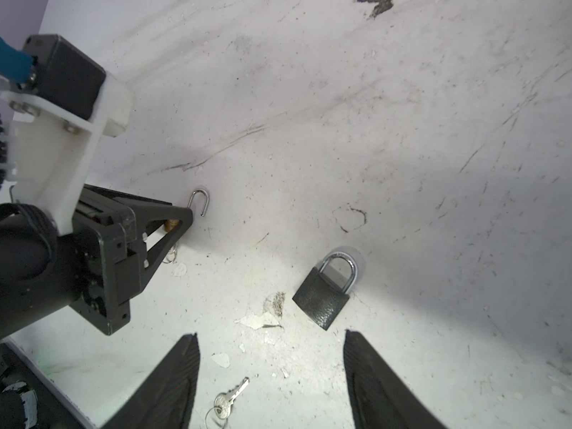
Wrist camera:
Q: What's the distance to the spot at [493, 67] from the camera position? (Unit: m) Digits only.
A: 0.170
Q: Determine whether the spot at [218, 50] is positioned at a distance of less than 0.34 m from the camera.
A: yes
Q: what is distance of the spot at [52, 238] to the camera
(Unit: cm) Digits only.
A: 12.4
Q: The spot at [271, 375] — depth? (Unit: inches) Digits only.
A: 7.6
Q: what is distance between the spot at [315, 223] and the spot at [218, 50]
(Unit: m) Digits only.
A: 0.197
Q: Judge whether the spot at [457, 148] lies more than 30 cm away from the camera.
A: no
